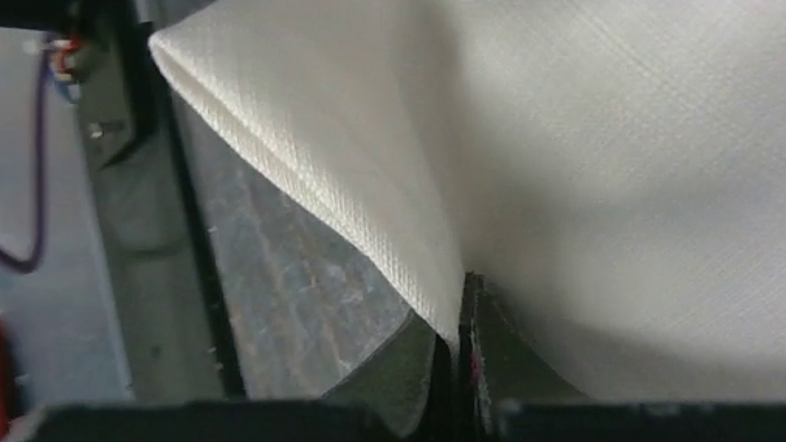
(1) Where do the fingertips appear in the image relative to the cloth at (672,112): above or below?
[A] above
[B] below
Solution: B
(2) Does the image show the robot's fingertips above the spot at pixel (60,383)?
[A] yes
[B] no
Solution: A
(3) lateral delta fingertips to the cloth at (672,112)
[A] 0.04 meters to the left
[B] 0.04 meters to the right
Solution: B
